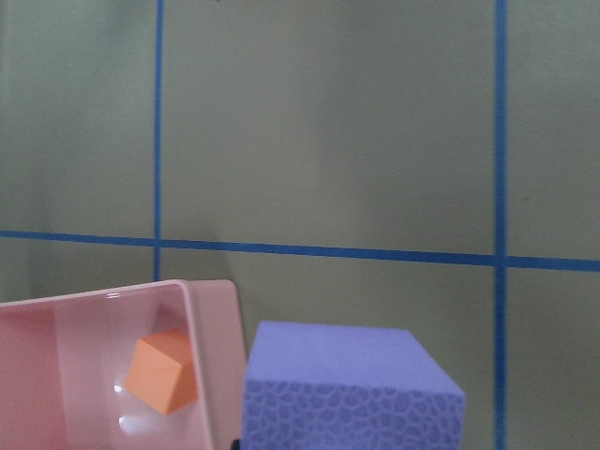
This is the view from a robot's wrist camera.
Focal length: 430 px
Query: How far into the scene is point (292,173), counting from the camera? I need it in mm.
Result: Approximately 478 millimetres.
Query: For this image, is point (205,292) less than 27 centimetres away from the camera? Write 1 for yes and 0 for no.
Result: 0
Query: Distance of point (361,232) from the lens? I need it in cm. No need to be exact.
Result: Estimated at 45 centimetres.
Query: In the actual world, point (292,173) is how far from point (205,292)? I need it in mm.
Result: About 158 millimetres apart.
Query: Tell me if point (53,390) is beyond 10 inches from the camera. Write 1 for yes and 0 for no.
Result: 1
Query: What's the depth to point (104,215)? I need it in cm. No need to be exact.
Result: Somewhere near 58 centimetres.
